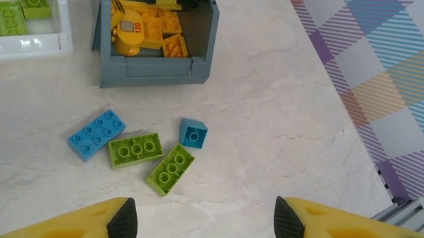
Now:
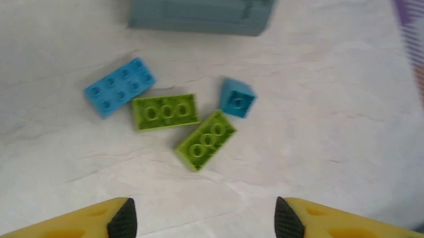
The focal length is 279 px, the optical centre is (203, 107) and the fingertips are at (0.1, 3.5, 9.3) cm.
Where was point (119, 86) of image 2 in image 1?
[96, 133]
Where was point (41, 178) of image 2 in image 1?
[36, 216]
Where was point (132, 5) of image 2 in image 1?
[101, 71]
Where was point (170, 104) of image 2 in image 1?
[138, 143]
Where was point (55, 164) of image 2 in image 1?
[47, 202]
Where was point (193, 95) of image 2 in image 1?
[157, 134]
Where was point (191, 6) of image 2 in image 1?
[147, 66]
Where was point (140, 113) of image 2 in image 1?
[114, 153]
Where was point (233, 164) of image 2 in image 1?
[197, 187]
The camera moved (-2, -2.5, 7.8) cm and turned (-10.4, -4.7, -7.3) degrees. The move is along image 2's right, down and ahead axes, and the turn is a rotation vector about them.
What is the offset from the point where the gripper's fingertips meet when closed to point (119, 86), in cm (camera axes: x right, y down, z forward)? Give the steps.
Match in image 1: (96, 133)
Lens distortion: small
With the camera's turn undone = (96, 133) rotated by (10.4, 4.7, 7.3) degrees = (122, 70)
Shift in y = 70 - 86 = -16 px
Pixels from centre = 70 - 107 = -37 px
Depth = (focal length * move down - pixels from centre * move ahead) / shift = (279 * (-2.5) - (-37) * 7.8) / (-16) = (-697.5 - (-288.6)) / (-16) = -408.9 / (-16) = 25.6 cm
Right of the camera = (x - centre x) * depth / focal length = (119 - 203) * 25.6 / 279 = -7.7 cm
Down from the camera = (y - centre y) * depth / focal length = (86 - 107) * 25.6 / 279 = -1.9 cm
From the fingertips = (right, down, depth) - fingertips = (-7.7, -1.9, 25.6) - (0.1, 3.5, 9.3) = (-7.8, -5.4, 16.3) cm
Would the fingertips close on that exact spot? no
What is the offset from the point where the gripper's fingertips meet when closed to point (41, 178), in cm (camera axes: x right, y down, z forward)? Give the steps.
Match in image 1: (36, 216)
Lens distortion: small
With the camera's turn undone = (36, 216) rotated by (10.4, 4.7, 7.3) degrees = (64, 139)
Shift in y = 139 - 178 = -39 px
Pixels from centre = 139 - 107 = 32 px
Depth = (focal length * move down - pixels from centre * move ahead) / shift = (279 * (-2.5) - 32 * 7.8) / (-39) = (-697.5 - 249.6) / (-39) = -947.1 / (-39) = 24.3 cm
Right of the camera: about -14.3 cm
Down from the camera: about 6.3 cm
From the fingertips = (right, down, depth) - fingertips = (-14.3, 6.3, 24.3) - (0.1, 3.5, 9.3) = (-14.4, 2.8, 15.0) cm
Would the fingertips close on that exact spot? no
